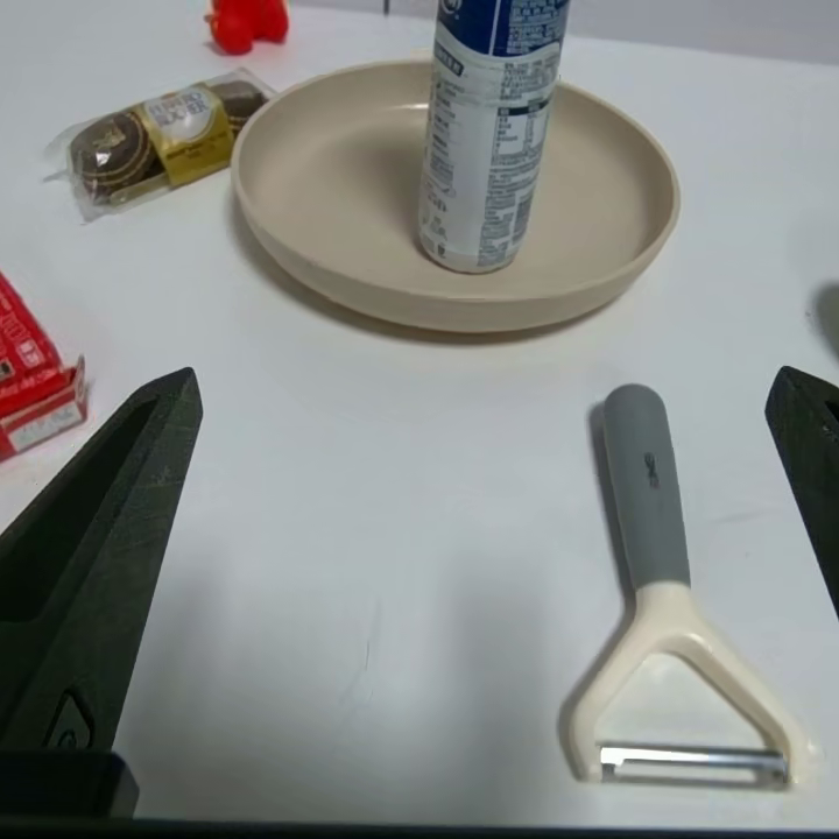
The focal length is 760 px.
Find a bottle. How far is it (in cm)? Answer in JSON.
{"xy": [495, 60], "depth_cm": 27.1}
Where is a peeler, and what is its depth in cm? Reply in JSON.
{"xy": [671, 630], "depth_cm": 22.8}
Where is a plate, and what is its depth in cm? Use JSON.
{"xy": [330, 143], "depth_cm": 40.9}
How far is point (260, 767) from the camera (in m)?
0.209
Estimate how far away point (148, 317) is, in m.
0.323
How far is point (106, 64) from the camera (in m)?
0.474
